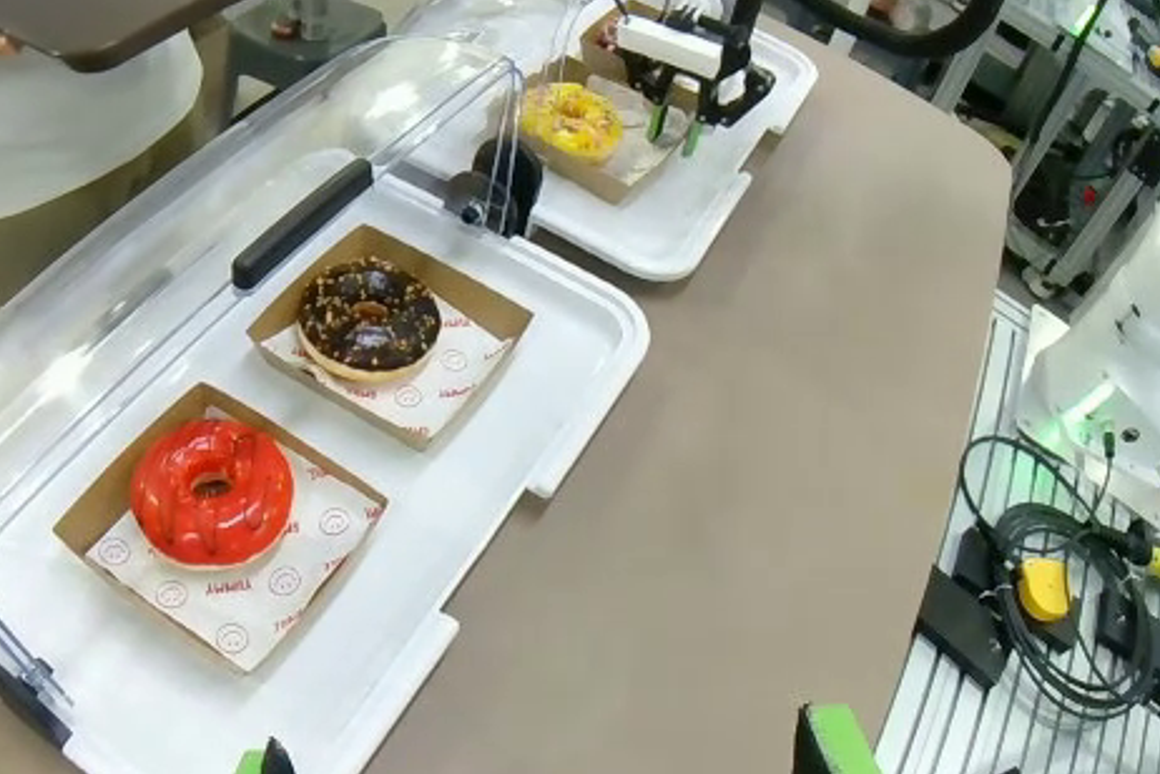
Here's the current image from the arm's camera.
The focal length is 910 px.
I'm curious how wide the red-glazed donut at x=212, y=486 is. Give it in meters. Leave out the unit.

0.091

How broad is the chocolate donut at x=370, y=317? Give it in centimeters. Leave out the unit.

9.2

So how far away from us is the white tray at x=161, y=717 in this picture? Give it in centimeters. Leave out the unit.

45.2

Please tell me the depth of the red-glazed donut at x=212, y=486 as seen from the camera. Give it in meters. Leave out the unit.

0.497

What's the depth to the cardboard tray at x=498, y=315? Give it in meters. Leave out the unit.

0.607

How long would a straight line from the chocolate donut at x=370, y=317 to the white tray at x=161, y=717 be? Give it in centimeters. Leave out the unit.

27.9

